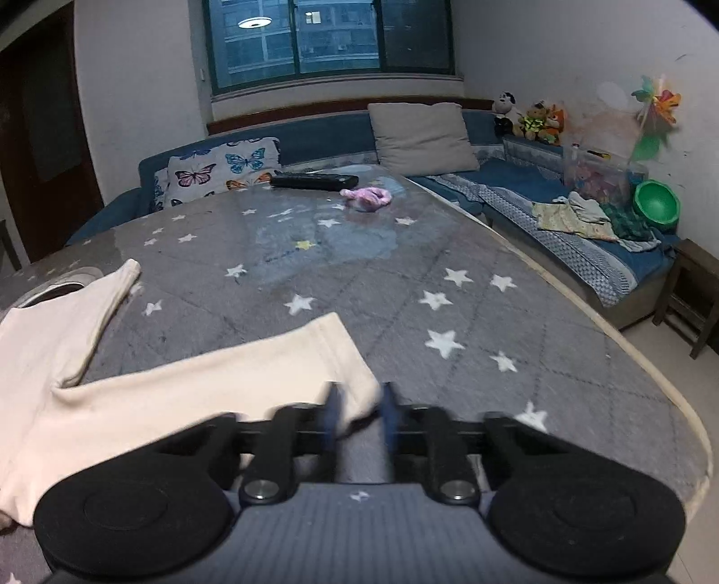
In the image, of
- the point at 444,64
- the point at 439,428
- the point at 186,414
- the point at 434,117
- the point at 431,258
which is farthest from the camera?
the point at 444,64

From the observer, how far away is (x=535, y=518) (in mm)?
43

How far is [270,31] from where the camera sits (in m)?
1.826

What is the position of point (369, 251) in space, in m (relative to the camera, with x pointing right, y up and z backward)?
(0.009, 0.056, -0.312)

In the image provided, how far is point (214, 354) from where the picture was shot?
0.600 ft

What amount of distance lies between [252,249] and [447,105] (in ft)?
6.212

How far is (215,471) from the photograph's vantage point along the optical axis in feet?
0.198

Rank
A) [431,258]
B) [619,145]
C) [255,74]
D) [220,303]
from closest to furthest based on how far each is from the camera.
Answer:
[220,303], [431,258], [619,145], [255,74]

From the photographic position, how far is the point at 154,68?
1.280 meters

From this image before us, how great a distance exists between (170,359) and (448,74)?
10.223 feet

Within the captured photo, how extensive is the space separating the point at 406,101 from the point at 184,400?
2.535m

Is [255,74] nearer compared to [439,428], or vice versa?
[439,428]

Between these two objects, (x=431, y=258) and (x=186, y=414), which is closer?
(x=186, y=414)

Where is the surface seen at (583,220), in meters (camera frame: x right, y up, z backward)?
(0.865, 0.349, -1.047)

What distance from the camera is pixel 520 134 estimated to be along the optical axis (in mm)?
1743

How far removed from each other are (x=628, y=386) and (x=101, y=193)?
2425 mm

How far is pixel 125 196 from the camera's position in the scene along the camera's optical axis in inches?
55.02

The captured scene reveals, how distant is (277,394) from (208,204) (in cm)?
47.0

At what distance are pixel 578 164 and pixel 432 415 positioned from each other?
1765 mm

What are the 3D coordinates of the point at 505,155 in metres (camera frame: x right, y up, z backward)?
(0.944, 1.012, -1.856)

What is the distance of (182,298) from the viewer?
10.81 inches

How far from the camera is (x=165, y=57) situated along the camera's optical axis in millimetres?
1265

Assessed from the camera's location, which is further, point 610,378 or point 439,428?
point 610,378
